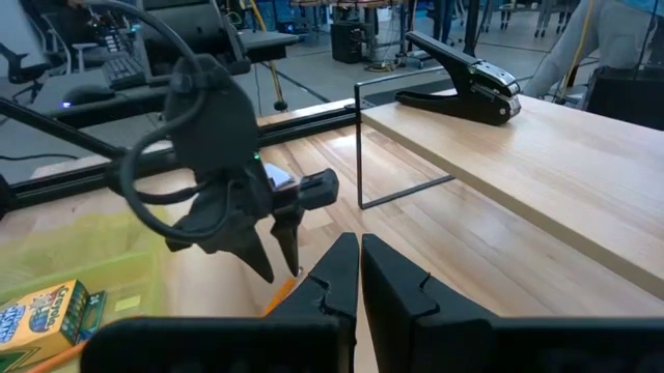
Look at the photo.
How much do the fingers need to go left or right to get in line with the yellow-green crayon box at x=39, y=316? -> Approximately 28.7 cm to the left.
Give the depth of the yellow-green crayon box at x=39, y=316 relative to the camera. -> Depth: 31.9 cm.
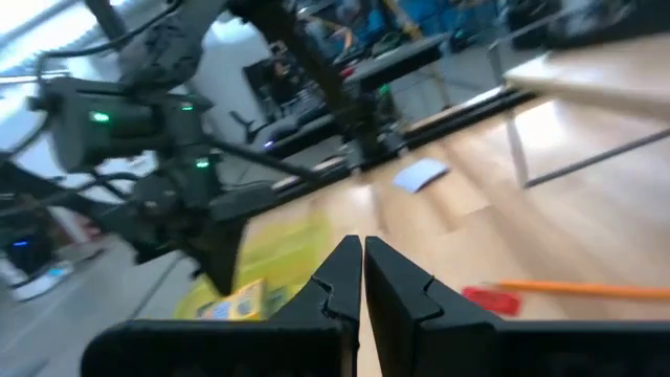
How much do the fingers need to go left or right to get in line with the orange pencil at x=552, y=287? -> Approximately 16.9 cm to the right.
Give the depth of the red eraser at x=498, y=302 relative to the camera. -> Depth: 29.1 cm.
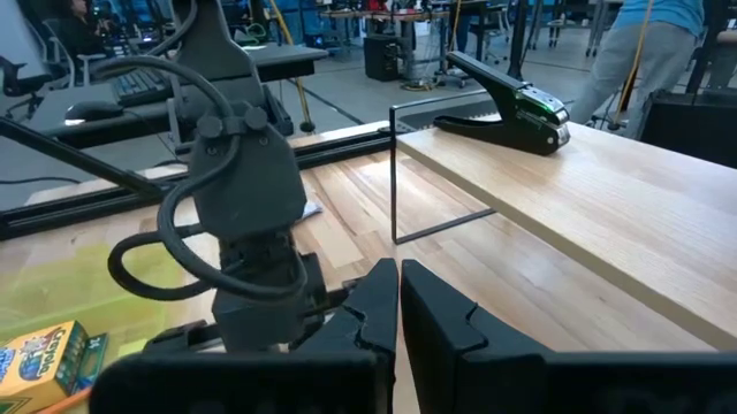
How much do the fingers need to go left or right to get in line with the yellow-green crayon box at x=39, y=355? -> Approximately 29.1 cm to the left.
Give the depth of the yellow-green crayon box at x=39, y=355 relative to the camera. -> Depth: 31.8 cm.
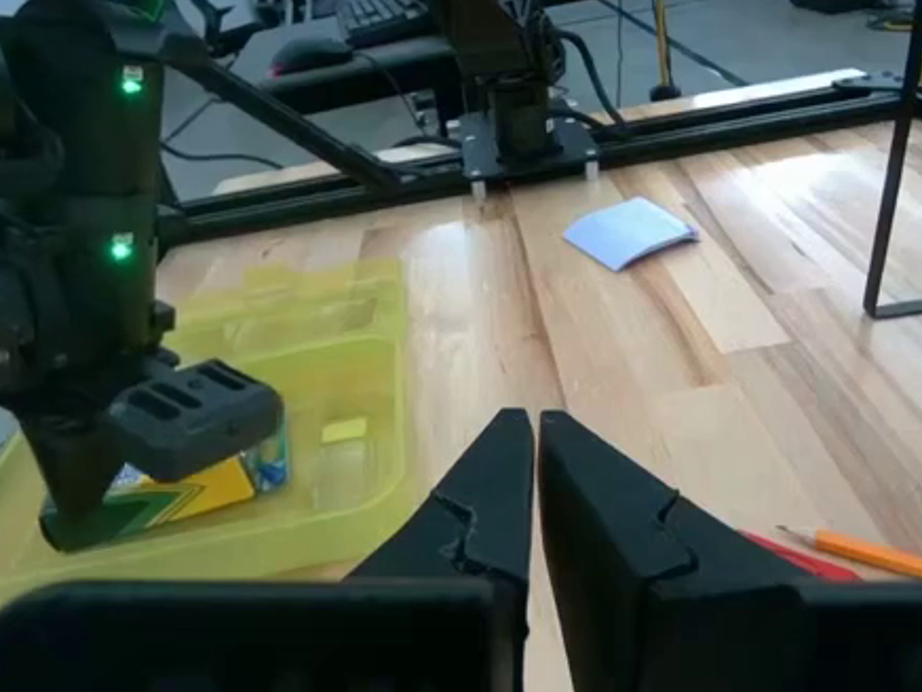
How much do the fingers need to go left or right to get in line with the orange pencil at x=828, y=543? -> Approximately 12.9 cm to the right.
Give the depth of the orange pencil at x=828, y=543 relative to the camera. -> Depth: 27.1 cm.
